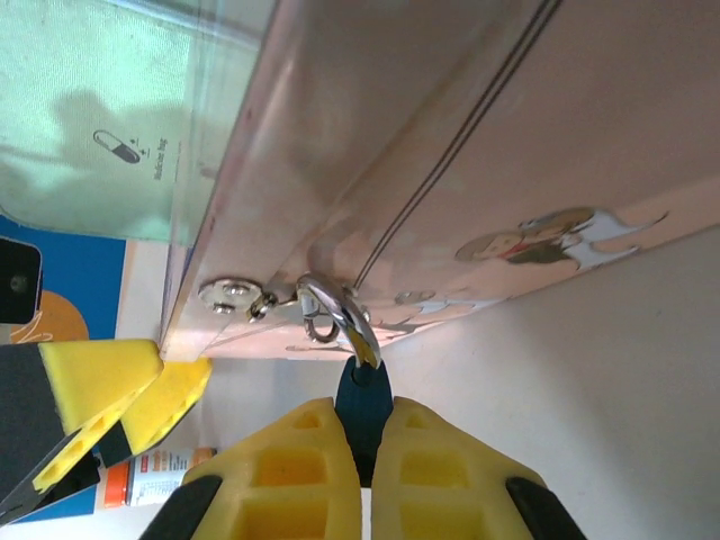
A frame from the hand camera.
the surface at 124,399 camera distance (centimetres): 16.7
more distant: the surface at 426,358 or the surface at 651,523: surface at 426,358
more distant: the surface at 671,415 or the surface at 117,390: surface at 117,390
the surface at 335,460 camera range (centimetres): 7.0
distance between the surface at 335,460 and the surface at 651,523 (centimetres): 6.6
